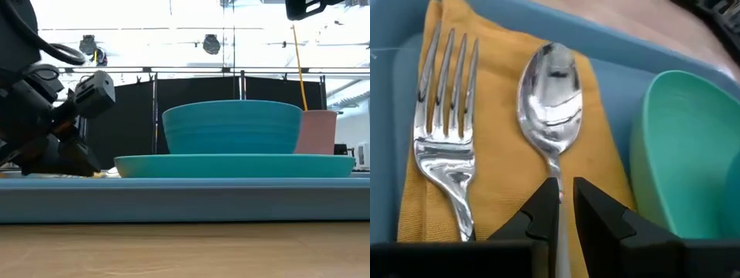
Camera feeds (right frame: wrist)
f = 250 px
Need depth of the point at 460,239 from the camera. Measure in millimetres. 86 millimetres
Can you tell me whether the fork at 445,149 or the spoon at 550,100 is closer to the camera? The fork
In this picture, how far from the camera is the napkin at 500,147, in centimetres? 12.1 centimetres
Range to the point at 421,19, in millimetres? 134 millimetres
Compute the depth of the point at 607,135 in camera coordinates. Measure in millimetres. 164 millimetres
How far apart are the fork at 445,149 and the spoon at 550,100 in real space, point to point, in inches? 2.5 inches
